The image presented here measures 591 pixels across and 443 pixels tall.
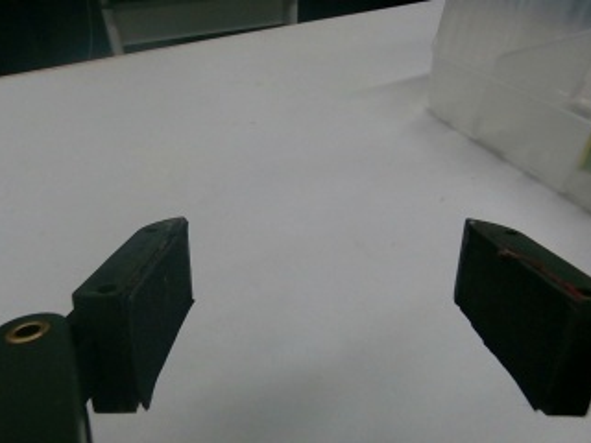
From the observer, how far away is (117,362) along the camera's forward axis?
0.066 metres

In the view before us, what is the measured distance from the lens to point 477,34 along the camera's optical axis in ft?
1.072

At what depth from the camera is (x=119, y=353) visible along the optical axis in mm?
66

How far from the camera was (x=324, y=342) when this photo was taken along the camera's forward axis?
182mm

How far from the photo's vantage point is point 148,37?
149.7 centimetres

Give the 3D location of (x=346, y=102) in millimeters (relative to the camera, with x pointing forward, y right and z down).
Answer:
(346, 43, -102)

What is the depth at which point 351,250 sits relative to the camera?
0.732 ft

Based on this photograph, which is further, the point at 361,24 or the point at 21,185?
the point at 361,24

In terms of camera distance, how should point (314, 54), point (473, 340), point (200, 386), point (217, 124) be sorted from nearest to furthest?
point (200, 386), point (473, 340), point (217, 124), point (314, 54)

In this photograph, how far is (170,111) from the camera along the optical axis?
325mm

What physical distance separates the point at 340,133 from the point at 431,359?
0.184 metres

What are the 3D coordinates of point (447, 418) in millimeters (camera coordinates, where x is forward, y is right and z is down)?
(160, 61, 78)

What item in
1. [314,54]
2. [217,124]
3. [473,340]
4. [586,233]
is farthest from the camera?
[314,54]

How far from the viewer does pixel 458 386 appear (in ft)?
0.557

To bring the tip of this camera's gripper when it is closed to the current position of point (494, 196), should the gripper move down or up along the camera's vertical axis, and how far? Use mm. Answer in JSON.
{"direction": "up", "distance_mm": 24}

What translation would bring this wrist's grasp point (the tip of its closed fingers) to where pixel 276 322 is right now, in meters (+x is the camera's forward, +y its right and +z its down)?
(0.075, -0.016, 0.040)

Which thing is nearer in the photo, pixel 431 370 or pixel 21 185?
pixel 431 370

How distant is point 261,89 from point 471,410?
11.59 inches

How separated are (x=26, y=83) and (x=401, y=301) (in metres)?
0.374

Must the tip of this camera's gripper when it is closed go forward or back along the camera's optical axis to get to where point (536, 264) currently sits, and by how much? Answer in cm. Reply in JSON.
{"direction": "back", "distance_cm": 3.3}

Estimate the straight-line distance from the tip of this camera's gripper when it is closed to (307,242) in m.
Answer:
0.112

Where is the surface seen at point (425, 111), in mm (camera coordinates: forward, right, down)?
(337, 109, -92)

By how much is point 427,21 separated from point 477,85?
28.0 cm

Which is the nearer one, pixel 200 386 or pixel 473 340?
pixel 200 386

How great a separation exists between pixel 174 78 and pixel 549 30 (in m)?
0.331

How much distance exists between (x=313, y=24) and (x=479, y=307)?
0.470 m

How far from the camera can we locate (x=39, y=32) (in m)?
1.356
